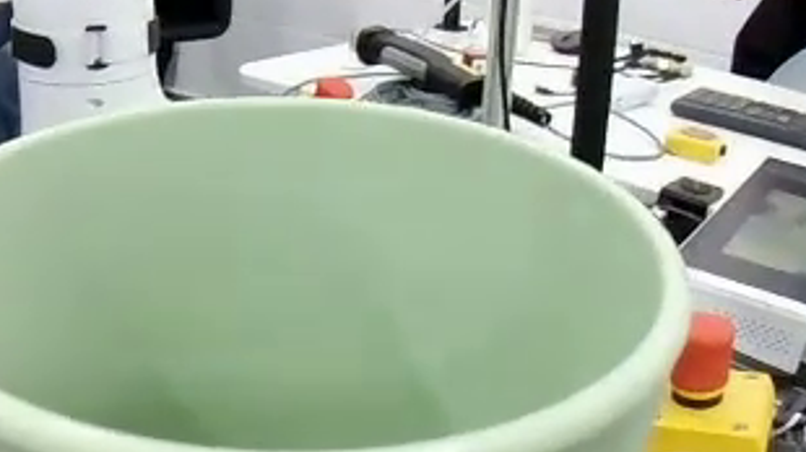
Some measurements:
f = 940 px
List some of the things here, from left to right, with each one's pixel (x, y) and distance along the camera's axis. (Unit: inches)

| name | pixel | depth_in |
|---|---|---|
| yellow tape measure | [692, 144] | 34.4 |
| red emergency stop button | [700, 375] | 18.3 |

